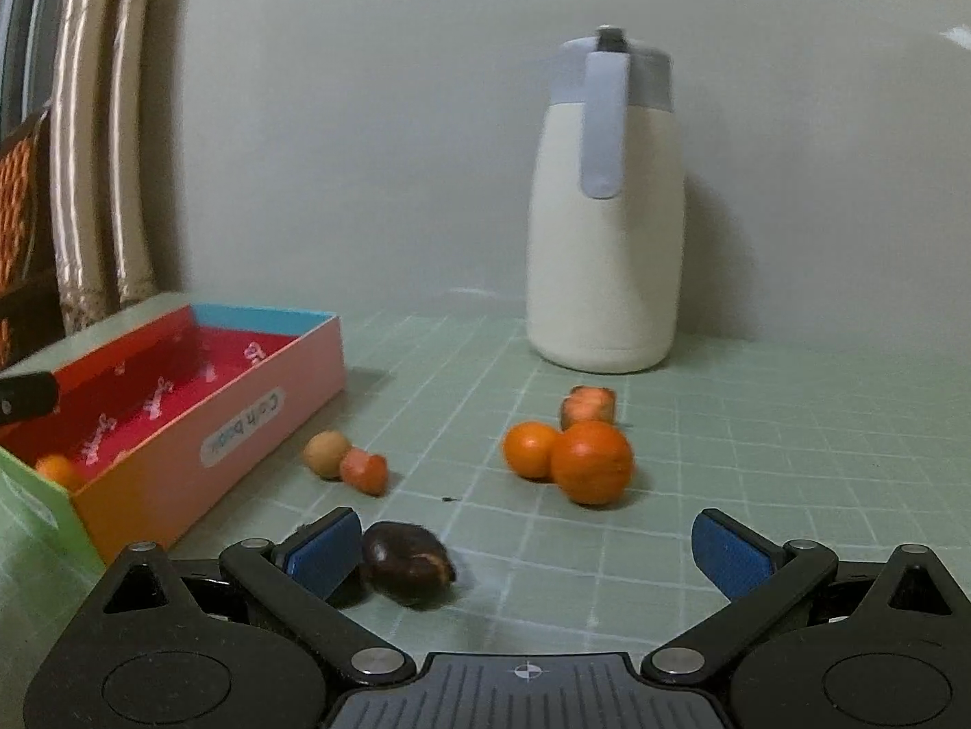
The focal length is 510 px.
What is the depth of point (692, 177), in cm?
46.2
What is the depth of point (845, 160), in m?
0.407
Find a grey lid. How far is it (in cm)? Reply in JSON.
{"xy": [649, 65], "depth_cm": 31.4}
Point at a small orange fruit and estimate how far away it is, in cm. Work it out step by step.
Location: (527, 446)
Endpoints: (520, 476), (536, 421)
Apparent span = √((536 − 520)² + (476 − 421)²) = 57 px
Actual span ≈ 3.0 cm
Depth = focal length × actual span ÷ apparent span = 510 × 3.0 ÷ 57 = 26.8 cm
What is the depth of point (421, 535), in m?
0.202
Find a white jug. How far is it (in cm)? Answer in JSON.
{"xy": [606, 214], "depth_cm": 34.6}
